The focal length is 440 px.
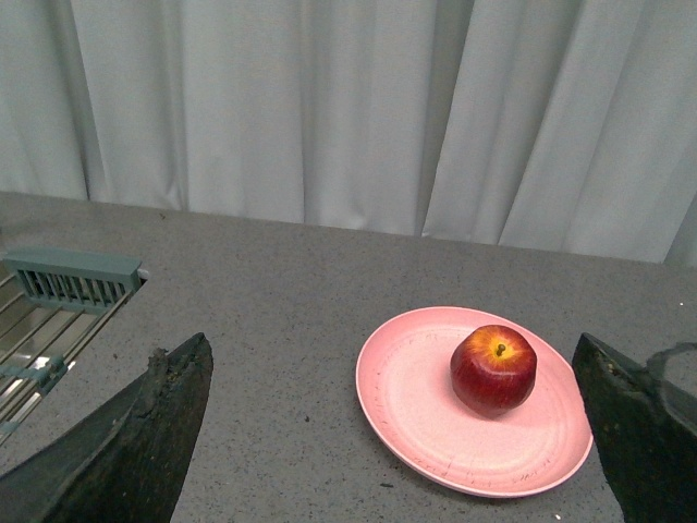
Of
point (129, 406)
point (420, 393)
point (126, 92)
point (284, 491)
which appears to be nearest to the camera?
point (129, 406)

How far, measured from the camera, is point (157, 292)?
56.8cm

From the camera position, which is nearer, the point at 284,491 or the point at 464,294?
the point at 284,491

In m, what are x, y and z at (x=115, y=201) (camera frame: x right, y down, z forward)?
(-0.412, -0.120, 0.768)

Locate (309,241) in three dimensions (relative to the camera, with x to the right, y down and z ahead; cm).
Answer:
(-6.1, -4.3, 69.6)

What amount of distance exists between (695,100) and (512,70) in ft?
0.80

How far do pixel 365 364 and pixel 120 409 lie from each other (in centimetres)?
38.5

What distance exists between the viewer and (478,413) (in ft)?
1.36

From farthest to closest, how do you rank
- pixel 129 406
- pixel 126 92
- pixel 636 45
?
pixel 126 92 → pixel 636 45 → pixel 129 406

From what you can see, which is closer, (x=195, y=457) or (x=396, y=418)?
(x=195, y=457)

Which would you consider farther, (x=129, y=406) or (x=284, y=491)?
(x=284, y=491)

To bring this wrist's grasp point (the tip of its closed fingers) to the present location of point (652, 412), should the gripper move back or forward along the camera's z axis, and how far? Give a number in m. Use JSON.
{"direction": "back", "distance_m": 0.027}

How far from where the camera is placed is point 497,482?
1.198 ft

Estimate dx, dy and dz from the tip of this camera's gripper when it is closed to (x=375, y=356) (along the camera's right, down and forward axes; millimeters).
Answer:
(19, 76, 361)

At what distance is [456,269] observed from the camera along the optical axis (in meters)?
0.65

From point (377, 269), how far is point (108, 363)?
1.184 feet

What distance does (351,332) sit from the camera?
1.703 feet

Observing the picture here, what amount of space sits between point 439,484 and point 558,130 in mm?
493

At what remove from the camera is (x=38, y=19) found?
2.039 ft

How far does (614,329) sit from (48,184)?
93.1cm

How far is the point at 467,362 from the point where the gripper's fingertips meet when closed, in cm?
31.7

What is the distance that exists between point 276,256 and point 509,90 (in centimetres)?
40.4

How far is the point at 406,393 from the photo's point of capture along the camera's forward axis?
1.442 feet

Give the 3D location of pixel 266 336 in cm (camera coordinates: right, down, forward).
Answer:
(-9.5, 7.9, 50.8)

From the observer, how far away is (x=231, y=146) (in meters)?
0.68

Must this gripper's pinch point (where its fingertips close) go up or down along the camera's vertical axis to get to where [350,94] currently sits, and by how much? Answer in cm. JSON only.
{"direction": "up", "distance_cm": 26.8}

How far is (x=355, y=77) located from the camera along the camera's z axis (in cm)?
60.8
